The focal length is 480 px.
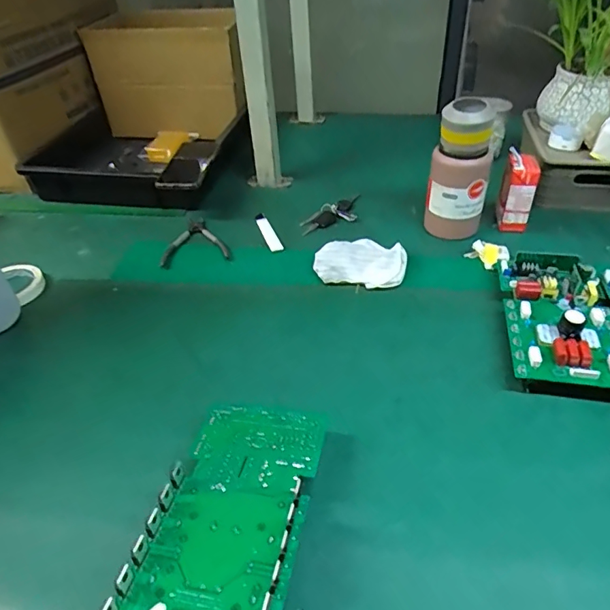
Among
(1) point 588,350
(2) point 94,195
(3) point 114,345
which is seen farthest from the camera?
(2) point 94,195

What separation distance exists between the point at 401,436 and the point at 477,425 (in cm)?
8.3

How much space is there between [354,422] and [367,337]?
5.38 inches

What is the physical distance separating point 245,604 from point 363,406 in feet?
0.78

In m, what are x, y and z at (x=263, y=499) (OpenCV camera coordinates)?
(-0.036, 0.169, 0.417)

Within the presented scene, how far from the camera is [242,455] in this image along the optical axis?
0.45 metres

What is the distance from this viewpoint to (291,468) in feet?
1.44

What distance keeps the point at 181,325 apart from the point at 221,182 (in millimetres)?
442

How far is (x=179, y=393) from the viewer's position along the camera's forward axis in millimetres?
549

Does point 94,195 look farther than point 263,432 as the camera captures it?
Yes

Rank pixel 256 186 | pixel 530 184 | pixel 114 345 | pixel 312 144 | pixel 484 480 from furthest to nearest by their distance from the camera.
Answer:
1. pixel 312 144
2. pixel 256 186
3. pixel 530 184
4. pixel 114 345
5. pixel 484 480

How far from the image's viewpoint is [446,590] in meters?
0.39

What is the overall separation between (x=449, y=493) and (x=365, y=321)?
25.2 cm

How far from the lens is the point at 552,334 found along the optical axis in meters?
0.56

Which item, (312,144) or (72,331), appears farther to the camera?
(312,144)

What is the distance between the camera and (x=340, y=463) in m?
0.48

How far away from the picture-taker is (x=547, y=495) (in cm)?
44.9

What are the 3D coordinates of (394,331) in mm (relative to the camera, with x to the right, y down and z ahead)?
(116, 35, 624)

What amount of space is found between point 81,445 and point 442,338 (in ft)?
1.44

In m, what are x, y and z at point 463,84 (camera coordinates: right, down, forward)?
(0.710, -0.991, 2.158)

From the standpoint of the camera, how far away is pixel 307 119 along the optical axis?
3.849 ft

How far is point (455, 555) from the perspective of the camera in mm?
409

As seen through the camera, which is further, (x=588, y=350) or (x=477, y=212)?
(x=477, y=212)
